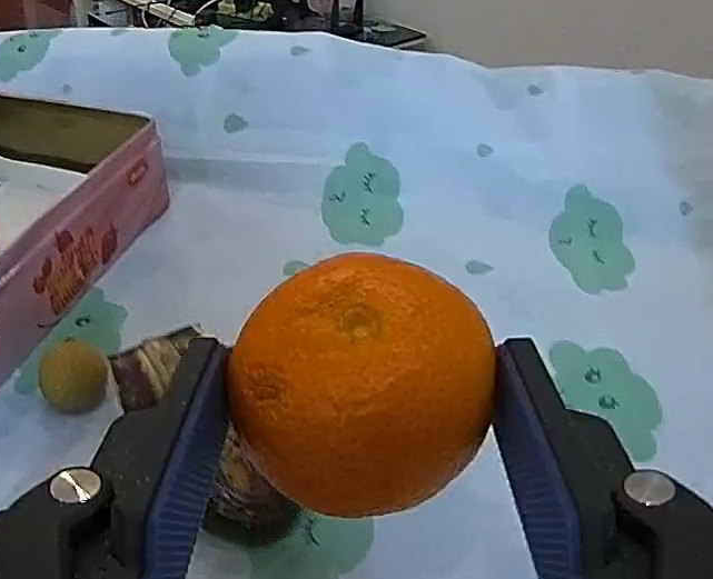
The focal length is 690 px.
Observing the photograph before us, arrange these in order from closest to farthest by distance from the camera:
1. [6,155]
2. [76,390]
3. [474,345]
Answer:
[474,345] → [76,390] → [6,155]

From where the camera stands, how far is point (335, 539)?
0.212 meters

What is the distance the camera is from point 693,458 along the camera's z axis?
0.758ft

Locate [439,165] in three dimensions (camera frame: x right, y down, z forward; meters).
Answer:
(0.045, -0.066, 0.362)

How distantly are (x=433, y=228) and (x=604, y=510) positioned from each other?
27.9 centimetres

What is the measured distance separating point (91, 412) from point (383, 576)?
0.412ft

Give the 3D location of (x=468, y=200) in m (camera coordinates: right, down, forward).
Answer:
(0.060, -0.047, 0.358)

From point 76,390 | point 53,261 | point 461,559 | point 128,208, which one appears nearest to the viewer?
point 461,559

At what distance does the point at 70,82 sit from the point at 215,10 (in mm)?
1422

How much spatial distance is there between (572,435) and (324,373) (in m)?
0.038

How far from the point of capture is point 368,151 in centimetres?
37.0

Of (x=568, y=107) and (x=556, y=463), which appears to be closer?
(x=556, y=463)

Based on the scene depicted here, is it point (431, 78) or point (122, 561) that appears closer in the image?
point (122, 561)

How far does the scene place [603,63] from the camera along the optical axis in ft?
4.248

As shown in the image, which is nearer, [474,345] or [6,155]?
[474,345]

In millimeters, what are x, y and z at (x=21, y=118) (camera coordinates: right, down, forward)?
(-203, -97, 368)

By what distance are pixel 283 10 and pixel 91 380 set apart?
1.530m

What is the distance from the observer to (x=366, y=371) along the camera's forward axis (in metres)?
0.105

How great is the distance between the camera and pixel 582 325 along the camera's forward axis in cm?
29.2

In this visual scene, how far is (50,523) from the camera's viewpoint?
0.074 metres

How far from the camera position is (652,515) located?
0.076 m

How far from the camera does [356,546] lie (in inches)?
8.26

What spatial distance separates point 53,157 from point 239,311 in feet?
0.578
